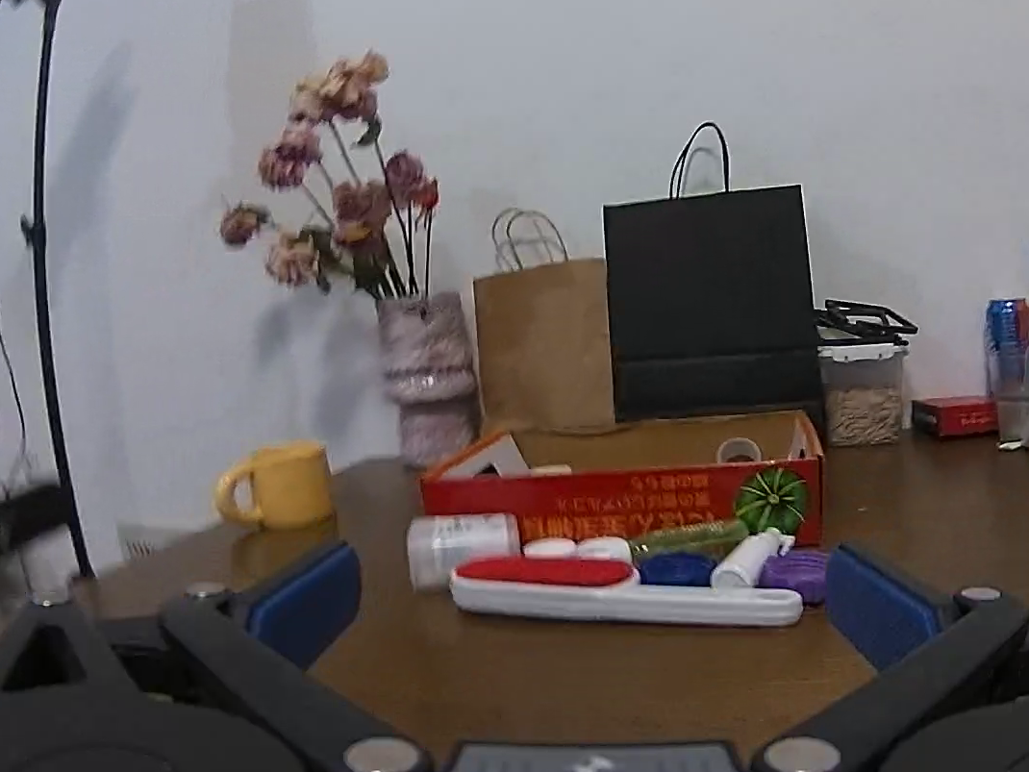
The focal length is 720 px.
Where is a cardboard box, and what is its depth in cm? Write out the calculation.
Pixel: (629, 481)
Edges: (425, 473), (821, 478)
Size in the image = √((821 - 425)² + (478 - 473)²) = 396 px
True size ≈ 33.0 cm
Depth = focal length · true size / size in the image = 720 · 33.0 / 396 = 60.0 cm
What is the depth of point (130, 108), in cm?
121.3
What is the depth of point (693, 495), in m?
0.542
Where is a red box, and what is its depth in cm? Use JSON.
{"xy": [943, 415], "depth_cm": 80.2}
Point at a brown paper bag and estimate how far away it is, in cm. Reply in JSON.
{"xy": [543, 324], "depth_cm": 96.9}
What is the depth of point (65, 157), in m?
1.285
